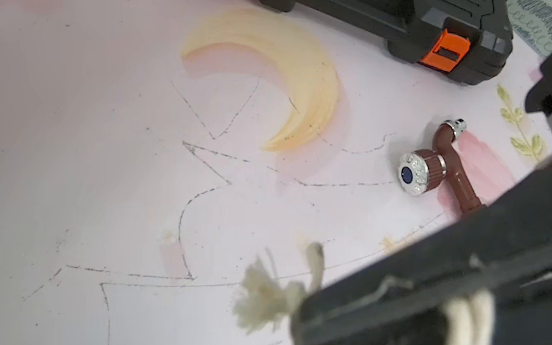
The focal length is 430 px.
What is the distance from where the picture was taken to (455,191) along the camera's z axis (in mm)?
407

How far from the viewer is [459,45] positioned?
1.368ft

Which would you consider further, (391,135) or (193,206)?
(391,135)

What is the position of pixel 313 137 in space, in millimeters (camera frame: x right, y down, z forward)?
(37, -32, 405)

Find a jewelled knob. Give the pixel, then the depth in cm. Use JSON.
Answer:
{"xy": [427, 174], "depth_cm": 37.8}

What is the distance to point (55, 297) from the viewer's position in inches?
12.63

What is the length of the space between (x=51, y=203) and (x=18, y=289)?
0.053 meters

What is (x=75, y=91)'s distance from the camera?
0.371m

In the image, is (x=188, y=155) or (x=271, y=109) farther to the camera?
(x=271, y=109)

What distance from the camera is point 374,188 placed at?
40.1 cm

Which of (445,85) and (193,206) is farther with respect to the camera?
(445,85)

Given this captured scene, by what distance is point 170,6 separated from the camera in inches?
16.58

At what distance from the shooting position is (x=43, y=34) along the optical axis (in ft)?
1.255

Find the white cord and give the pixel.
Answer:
(464, 330)

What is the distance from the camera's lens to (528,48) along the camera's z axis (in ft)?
1.771

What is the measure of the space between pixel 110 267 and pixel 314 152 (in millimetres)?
177

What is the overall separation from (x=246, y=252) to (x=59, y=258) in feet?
0.399

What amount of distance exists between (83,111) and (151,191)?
0.263ft

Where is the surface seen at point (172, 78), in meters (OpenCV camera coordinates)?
(-0.087, -0.079, 0.395)
